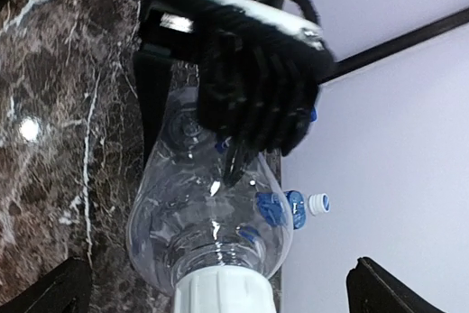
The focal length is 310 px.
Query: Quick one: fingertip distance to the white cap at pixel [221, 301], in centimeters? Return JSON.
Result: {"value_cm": 2.4}
